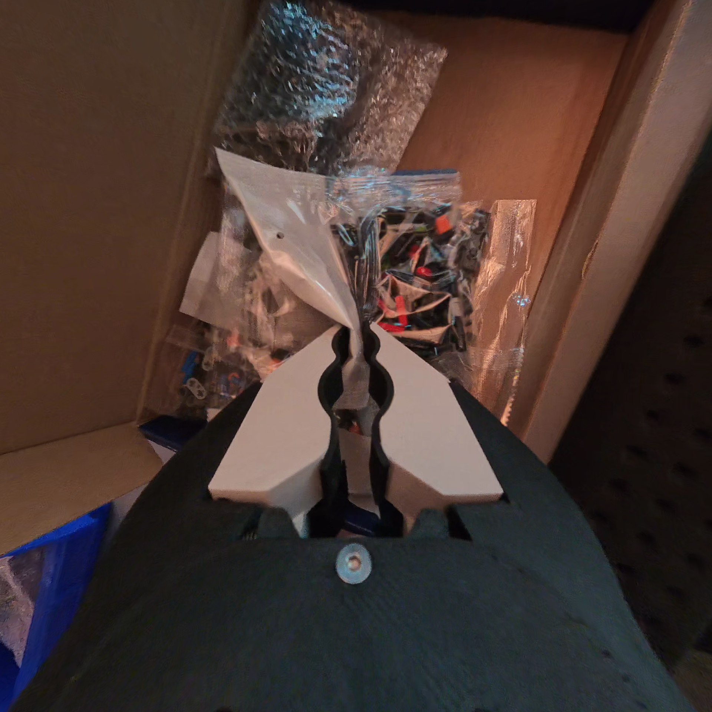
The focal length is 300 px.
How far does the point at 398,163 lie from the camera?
0.652 feet

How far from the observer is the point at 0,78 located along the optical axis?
0.362ft

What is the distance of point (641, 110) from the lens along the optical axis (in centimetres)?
13.4

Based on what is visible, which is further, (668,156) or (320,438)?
(668,156)

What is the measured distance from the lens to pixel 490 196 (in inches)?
7.67

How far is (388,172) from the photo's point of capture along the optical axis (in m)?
0.189

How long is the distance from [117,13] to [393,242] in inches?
6.31

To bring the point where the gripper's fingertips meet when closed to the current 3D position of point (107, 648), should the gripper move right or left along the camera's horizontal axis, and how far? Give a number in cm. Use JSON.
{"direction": "left", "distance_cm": 3.4}

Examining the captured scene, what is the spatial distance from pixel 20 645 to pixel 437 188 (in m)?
0.478

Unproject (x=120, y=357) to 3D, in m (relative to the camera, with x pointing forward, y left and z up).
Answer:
(0.178, 0.140, -0.001)

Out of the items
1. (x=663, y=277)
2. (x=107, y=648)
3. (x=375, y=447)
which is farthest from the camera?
(x=663, y=277)

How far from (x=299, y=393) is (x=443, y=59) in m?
0.234

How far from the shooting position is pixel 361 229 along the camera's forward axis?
0.147 meters

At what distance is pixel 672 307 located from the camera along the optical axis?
0.162 meters

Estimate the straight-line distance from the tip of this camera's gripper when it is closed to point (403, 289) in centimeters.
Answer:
3.1

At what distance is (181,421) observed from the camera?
208 mm

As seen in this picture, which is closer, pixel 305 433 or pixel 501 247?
pixel 305 433

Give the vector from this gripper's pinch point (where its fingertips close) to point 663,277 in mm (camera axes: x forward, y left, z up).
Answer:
(15, -172, 28)

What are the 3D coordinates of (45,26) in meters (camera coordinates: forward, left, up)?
(0.119, 0.123, 0.131)

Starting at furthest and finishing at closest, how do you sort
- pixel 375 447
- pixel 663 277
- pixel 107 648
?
pixel 663 277 → pixel 375 447 → pixel 107 648

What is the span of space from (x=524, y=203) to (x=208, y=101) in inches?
8.05

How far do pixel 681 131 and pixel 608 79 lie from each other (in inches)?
2.01

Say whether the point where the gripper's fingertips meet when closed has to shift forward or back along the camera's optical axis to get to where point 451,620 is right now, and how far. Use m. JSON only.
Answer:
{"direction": "back", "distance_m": 0.109}

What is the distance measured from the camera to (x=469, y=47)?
7.59 inches

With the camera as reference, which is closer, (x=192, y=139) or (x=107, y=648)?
(x=107, y=648)

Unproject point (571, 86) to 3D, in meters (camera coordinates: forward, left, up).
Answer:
(0.182, -0.131, 0.164)

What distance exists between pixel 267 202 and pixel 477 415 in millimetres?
113
